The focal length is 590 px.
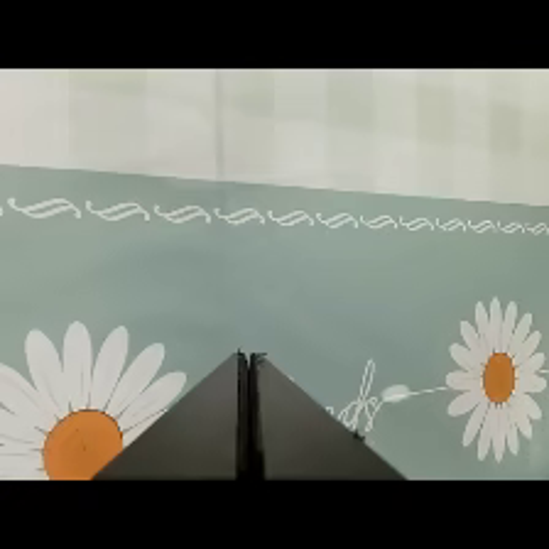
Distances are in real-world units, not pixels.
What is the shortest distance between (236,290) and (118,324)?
6.9 cm

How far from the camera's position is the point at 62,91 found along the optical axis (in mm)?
277

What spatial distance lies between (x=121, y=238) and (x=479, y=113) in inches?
11.78

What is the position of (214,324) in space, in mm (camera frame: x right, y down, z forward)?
(-22, 22, 318)

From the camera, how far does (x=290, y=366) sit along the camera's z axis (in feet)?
1.13

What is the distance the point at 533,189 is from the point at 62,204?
379 mm

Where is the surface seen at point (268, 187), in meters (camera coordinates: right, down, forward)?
(0.007, -0.056, 0.340)

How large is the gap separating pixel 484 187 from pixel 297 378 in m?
0.22

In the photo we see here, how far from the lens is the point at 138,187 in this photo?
29.7 centimetres

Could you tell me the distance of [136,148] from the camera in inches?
11.68

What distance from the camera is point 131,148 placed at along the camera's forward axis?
29.5cm

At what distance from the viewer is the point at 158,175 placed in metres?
0.30

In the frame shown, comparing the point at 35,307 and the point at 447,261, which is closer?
the point at 35,307

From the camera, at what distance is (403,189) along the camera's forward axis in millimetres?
399

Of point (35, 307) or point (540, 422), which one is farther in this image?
point (540, 422)

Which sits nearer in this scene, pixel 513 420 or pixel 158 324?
pixel 158 324

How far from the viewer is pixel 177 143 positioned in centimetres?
30.9

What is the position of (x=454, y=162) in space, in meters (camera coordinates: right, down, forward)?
(0.144, -0.088, 0.428)

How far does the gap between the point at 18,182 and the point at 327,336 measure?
19.4 centimetres

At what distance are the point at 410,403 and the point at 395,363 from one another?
1.19 inches

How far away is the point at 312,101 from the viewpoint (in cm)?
35.8
